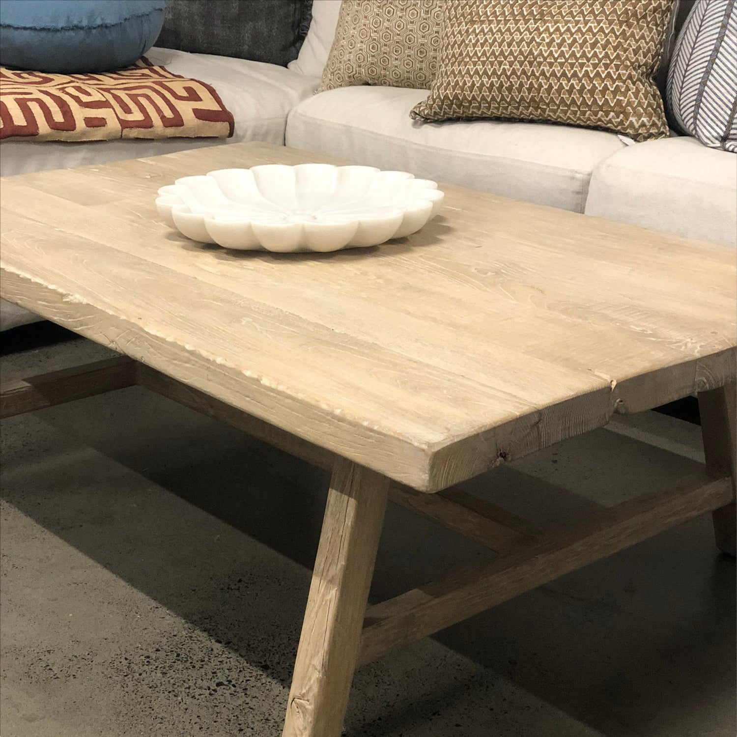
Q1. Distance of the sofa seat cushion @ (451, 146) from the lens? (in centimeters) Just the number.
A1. 322.6

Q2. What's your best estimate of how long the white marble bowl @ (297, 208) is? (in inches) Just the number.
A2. 16.5

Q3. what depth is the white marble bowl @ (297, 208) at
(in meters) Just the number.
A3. 2.305

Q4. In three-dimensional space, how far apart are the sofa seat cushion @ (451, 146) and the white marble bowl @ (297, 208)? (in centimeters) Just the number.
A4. 98.9

